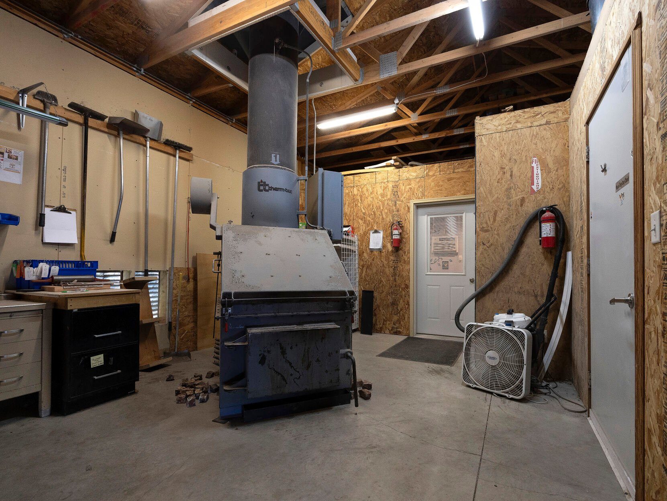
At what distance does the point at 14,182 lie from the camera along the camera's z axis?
108 inches

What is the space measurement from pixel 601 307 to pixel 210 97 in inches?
185

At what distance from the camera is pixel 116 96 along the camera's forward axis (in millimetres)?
3490

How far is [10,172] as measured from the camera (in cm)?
272

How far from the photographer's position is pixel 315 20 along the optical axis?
2.95 meters

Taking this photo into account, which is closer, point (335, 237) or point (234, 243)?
point (234, 243)

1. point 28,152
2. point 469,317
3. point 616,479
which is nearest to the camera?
point 616,479

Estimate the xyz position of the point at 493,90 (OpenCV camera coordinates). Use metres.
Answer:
(2.27, -2.27, 4.80)

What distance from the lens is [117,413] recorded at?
2.42 metres

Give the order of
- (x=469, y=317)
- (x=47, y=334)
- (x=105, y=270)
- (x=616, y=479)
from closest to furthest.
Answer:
1. (x=616, y=479)
2. (x=47, y=334)
3. (x=105, y=270)
4. (x=469, y=317)

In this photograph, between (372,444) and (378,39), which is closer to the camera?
(372,444)

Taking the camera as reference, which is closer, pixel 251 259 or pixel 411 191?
pixel 251 259

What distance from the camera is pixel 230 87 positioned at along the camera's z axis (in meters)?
4.30

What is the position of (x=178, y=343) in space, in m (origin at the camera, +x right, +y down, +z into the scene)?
(-1.84, 1.10, 3.99)

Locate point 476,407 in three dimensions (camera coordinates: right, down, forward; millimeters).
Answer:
(1099, 1204, 2586)

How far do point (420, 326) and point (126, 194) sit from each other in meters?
4.47

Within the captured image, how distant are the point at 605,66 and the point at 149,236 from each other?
420cm

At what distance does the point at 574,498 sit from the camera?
154cm

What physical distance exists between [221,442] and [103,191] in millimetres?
2731

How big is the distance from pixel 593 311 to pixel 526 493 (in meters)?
1.33

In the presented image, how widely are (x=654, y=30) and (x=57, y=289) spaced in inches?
146

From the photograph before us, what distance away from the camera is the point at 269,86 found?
3078 mm

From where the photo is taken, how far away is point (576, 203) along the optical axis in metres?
2.87
